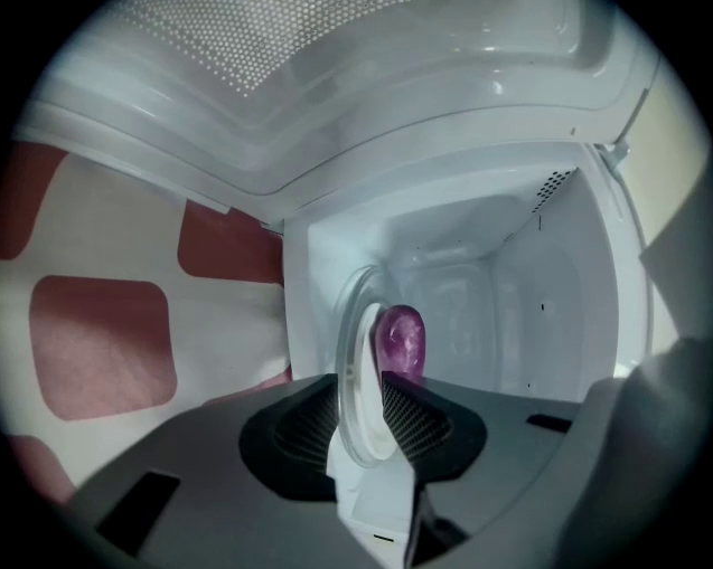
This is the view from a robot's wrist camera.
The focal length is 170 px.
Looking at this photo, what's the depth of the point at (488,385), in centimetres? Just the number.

23.4

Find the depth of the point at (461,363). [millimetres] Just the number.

271

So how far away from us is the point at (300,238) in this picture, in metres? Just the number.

0.116

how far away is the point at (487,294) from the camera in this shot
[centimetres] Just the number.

25.0

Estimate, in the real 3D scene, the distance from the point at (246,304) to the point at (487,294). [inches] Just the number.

13.3

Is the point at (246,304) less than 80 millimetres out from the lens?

No

